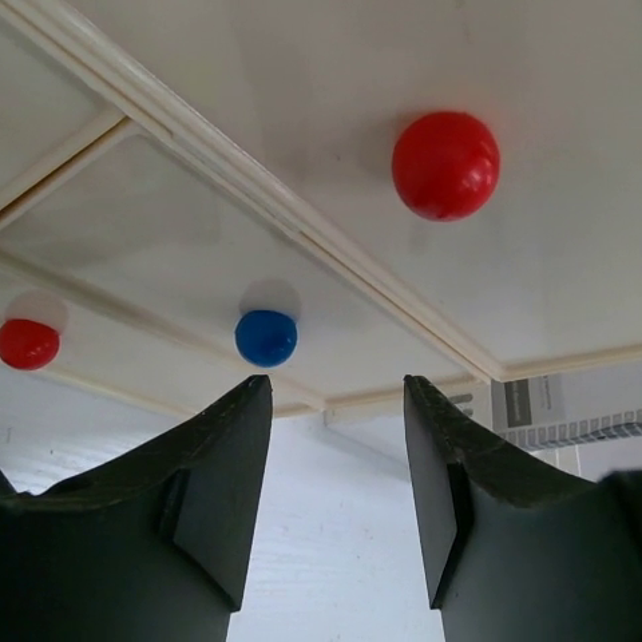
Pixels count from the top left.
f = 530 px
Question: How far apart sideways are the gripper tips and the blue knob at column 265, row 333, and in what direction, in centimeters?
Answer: left: 2.1 centimeters

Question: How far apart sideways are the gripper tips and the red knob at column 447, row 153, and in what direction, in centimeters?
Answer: right: 2.1 centimeters

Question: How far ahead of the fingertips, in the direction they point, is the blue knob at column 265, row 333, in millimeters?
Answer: roughly 16 millimeters

